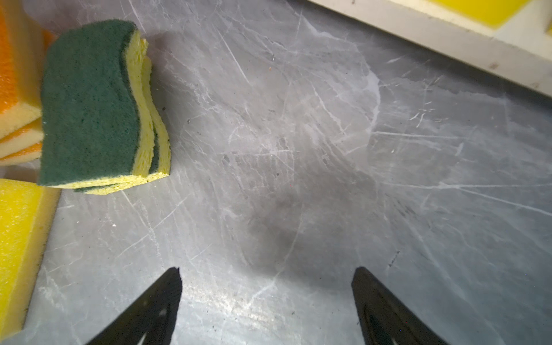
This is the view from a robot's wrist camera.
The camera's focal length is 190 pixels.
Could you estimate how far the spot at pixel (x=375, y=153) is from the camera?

15.7 cm

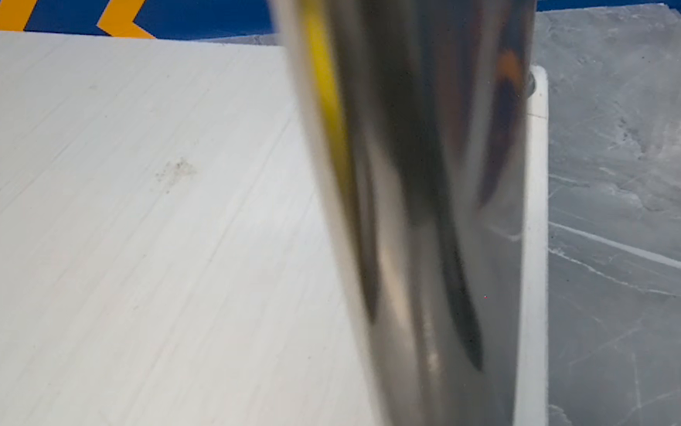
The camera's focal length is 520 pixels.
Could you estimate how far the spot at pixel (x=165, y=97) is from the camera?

23.7 cm

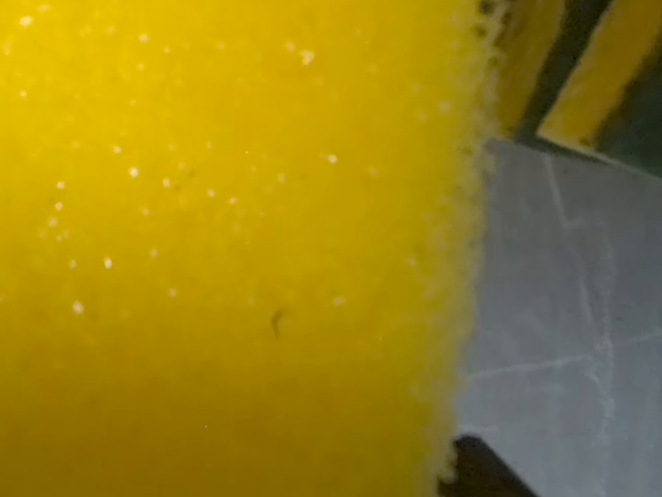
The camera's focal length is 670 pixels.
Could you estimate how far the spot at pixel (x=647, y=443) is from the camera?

18.0 cm

